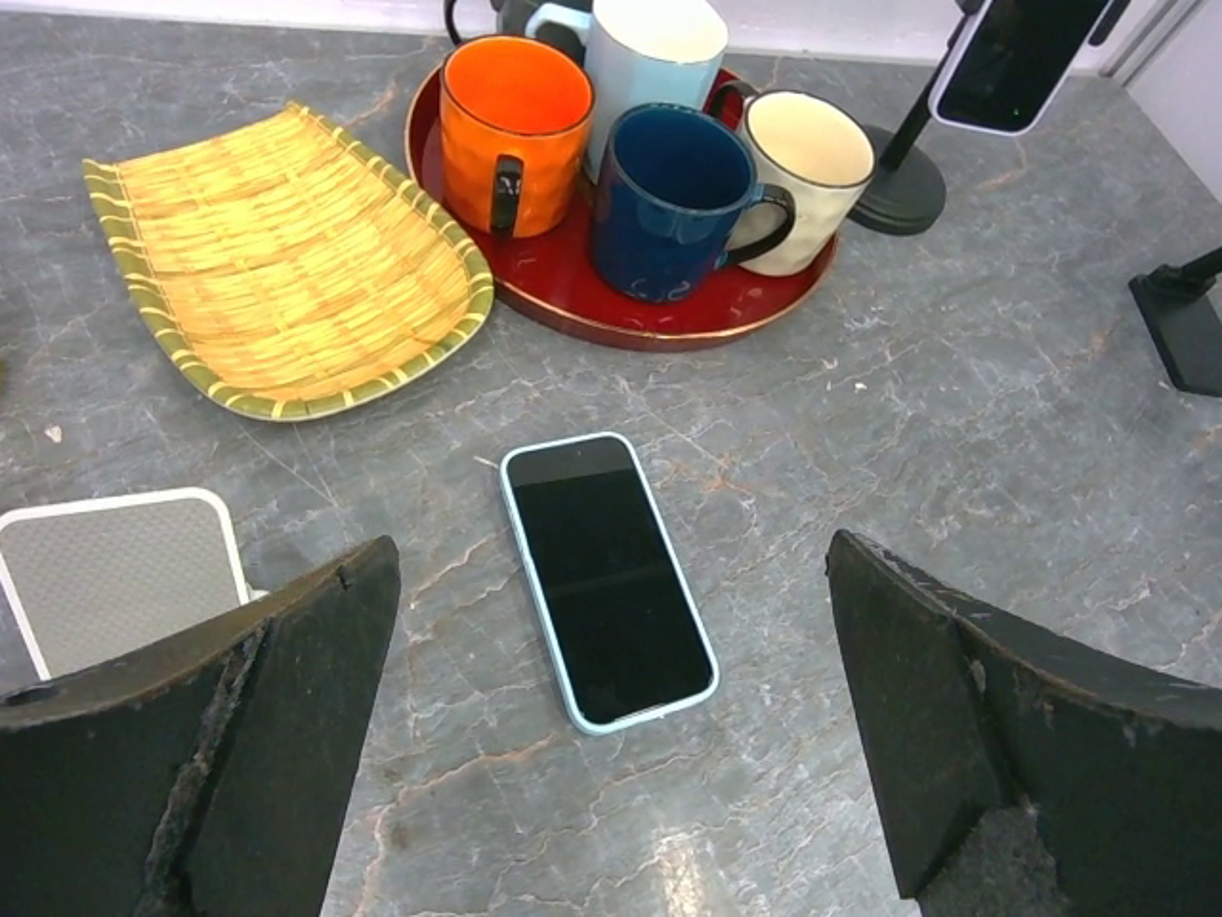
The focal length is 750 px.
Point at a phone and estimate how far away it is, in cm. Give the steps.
Position in the image: (634, 660)
Opposite edges: (563, 440), (651, 717)
Apparent size = sqrt((651 - 563)^2 + (717 - 440)^2) = 291 px
Actual size ≈ 14.9 cm
Distance from the camera = focal length * actual size / apparent size = 750 * 14.9 / 291 = 38.4 cm
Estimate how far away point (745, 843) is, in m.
0.34
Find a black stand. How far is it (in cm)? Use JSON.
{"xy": [1177, 310], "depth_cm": 60.4}
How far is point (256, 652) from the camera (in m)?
0.09
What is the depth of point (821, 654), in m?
0.39
